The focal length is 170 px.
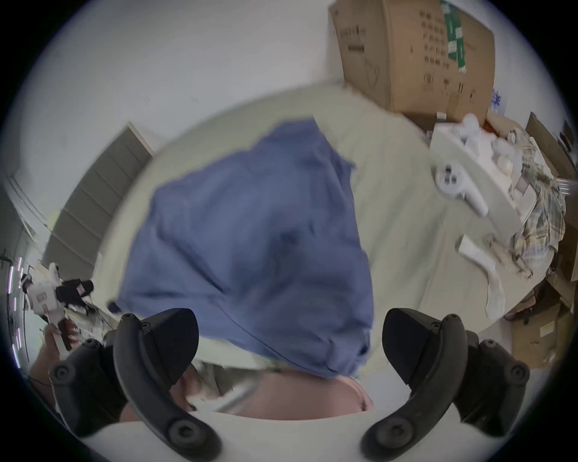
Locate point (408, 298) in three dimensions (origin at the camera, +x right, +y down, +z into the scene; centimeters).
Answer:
(15.9, 8.9, 18.1)

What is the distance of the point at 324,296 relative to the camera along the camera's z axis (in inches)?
8.13

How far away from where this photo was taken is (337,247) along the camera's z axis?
0.776 feet

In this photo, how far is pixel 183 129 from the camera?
938 mm

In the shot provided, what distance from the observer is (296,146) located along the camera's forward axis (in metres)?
0.362

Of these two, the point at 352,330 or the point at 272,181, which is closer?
the point at 352,330

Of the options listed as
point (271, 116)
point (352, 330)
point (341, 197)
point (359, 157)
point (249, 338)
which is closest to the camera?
point (352, 330)

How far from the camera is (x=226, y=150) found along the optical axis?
0.489 m

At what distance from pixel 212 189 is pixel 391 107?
23.50 inches

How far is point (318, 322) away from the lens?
0.617 feet

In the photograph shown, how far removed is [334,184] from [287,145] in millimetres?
175

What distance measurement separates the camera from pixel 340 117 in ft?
1.407

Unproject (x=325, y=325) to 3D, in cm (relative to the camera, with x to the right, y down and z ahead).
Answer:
(4.4, 11.5, 18.5)

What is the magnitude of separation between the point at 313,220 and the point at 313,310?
13.7 cm

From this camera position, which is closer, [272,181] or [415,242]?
[415,242]

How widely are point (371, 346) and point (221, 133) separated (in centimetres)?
79.8

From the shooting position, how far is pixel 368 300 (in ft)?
0.623

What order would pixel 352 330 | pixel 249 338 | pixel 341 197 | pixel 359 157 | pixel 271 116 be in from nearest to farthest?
pixel 352 330 → pixel 249 338 → pixel 341 197 → pixel 359 157 → pixel 271 116

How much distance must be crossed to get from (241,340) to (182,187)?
1.479ft

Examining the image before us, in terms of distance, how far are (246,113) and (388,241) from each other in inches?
31.18

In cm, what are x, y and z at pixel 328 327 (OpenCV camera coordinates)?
(4.8, 11.6, 18.4)

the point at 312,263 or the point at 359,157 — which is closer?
the point at 312,263

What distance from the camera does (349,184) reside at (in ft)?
0.950
